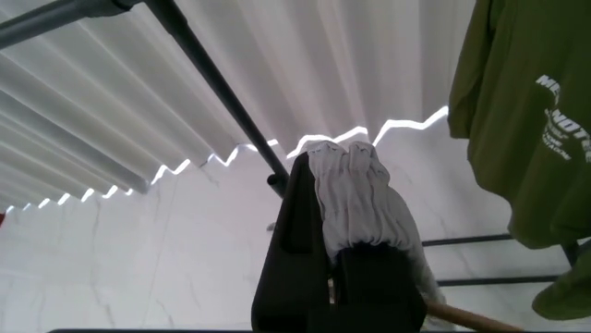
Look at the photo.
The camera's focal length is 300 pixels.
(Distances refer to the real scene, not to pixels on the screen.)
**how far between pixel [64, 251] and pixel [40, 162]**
~0.55 metres.

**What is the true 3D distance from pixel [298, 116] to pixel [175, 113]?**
~0.53 metres.

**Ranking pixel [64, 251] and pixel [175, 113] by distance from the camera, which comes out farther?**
Pixel [64, 251].

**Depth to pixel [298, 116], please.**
~1.34 metres.

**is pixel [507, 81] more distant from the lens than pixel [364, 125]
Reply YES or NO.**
NO.

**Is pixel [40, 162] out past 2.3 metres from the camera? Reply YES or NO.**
NO.

